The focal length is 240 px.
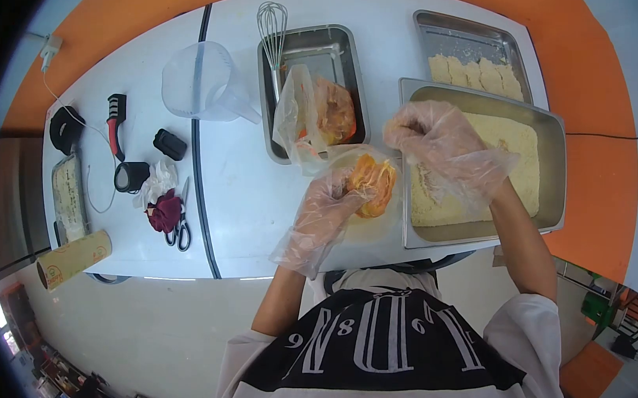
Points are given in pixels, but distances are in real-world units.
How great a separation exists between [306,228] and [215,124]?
1.324ft

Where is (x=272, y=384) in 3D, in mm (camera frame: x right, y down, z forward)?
(-66, 227, 229)

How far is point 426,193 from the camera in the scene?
512 mm

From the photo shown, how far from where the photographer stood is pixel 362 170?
30.1 cm

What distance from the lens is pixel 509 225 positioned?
0.22 m

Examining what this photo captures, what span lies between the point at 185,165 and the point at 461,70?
29.88 inches

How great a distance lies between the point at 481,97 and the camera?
0.41m

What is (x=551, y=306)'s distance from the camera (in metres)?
0.20

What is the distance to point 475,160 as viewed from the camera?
0.21m

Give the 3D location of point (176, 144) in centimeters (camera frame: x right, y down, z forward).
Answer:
(-37.0, -14.4, 53.1)

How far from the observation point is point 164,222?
530 mm

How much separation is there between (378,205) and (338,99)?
0.24m

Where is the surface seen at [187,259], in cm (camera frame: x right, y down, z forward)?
(-36.8, 15.8, 58.1)

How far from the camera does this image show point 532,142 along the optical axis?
50.0 cm

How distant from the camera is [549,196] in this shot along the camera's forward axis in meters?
0.46

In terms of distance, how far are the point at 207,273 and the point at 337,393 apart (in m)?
0.51

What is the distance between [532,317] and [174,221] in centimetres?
75.5

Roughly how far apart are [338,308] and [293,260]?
0.446ft
